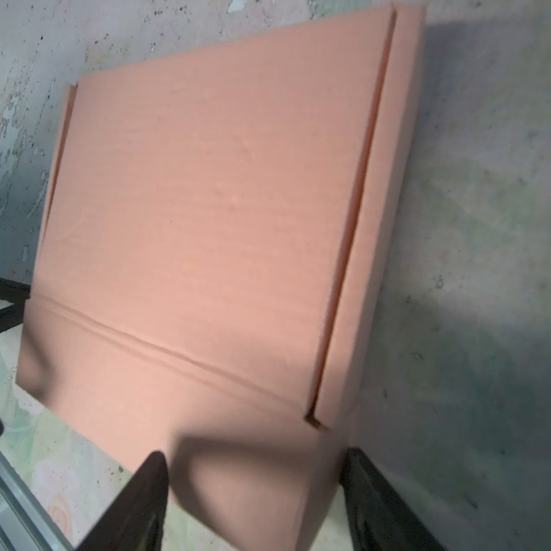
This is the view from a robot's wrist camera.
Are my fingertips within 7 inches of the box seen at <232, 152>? yes
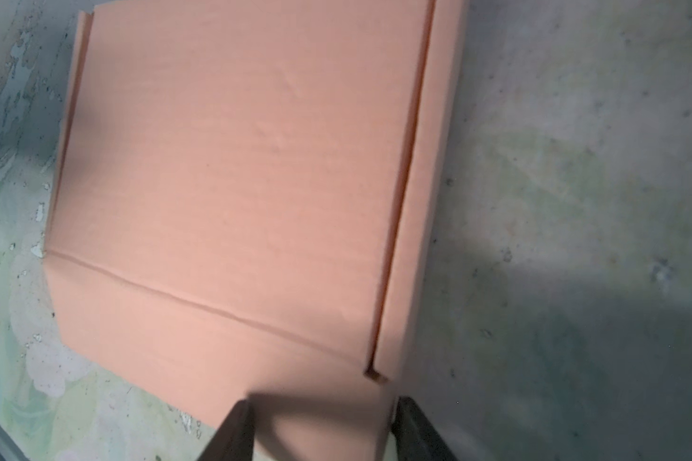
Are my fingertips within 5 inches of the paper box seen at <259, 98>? yes
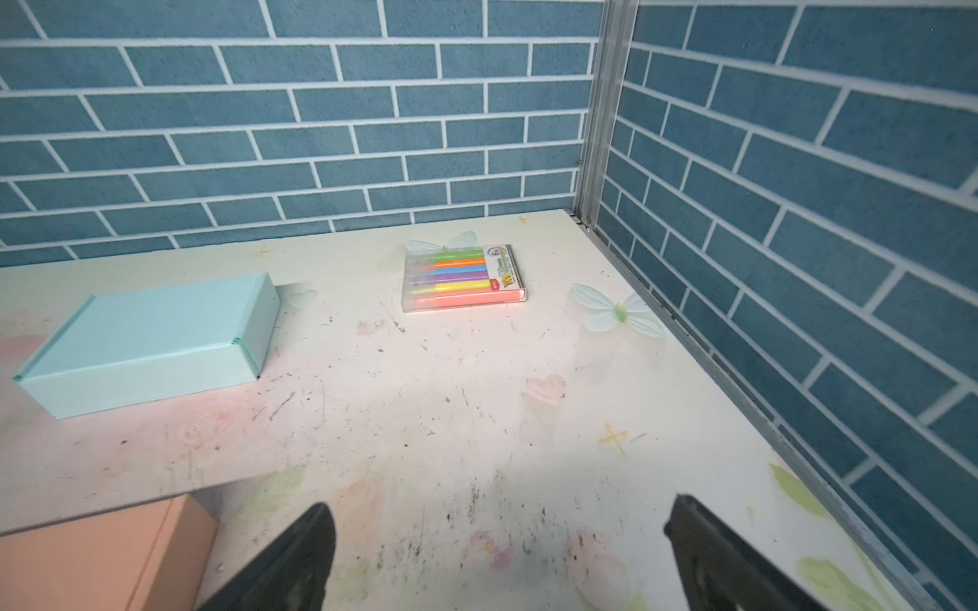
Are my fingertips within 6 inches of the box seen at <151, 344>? no
